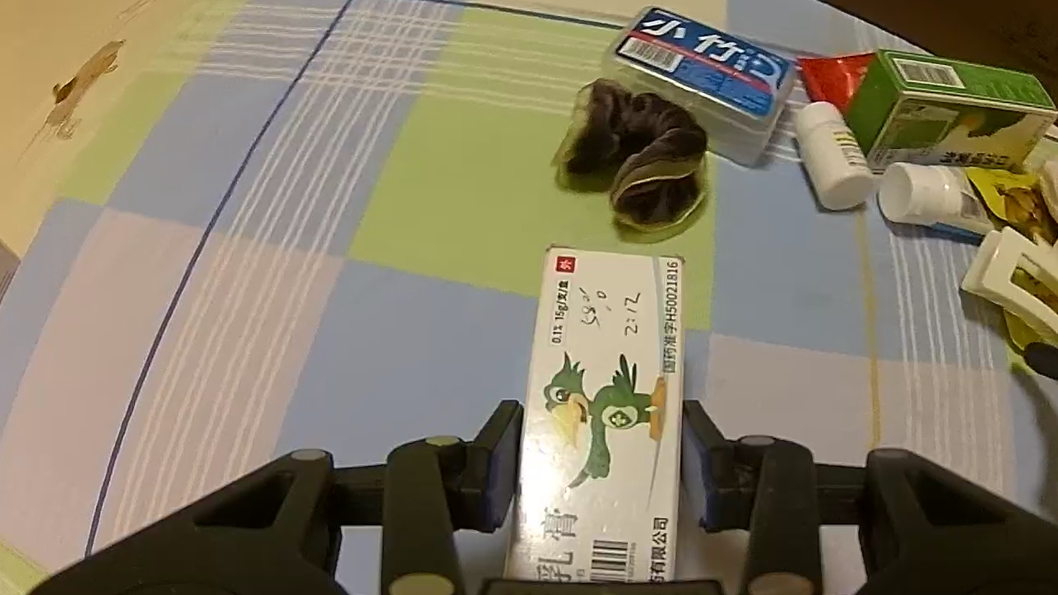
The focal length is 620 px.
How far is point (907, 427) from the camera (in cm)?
21.6
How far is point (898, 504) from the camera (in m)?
0.08
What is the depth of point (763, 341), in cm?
23.2
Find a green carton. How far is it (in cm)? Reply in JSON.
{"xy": [916, 109], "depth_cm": 24.6}
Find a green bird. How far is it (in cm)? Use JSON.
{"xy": [615, 406], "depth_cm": 14.0}
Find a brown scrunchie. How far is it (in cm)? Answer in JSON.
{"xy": [638, 142], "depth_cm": 24.9}
